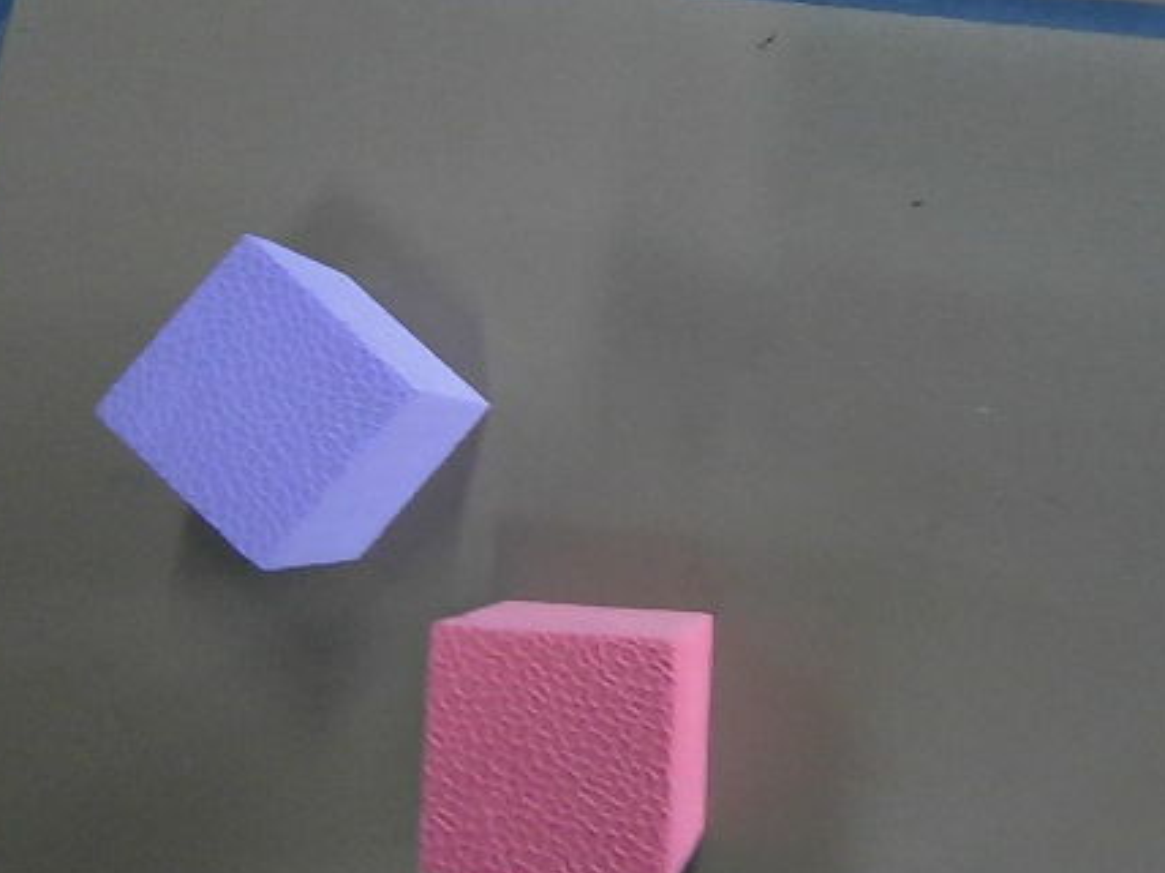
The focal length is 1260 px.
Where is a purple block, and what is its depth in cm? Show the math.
Location: (284, 403)
Endpoints: (177, 311), (400, 507)
Size in the image = √((400 − 177)² + (507 − 311)²) = 297 px
Actual size ≈ 7.9 cm
Depth = focal length × actual size / size in the image = 1260 × 7.9 / 297 = 33.5 cm
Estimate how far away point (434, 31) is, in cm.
37.8
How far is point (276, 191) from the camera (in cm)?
37.9
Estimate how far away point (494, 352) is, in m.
0.369
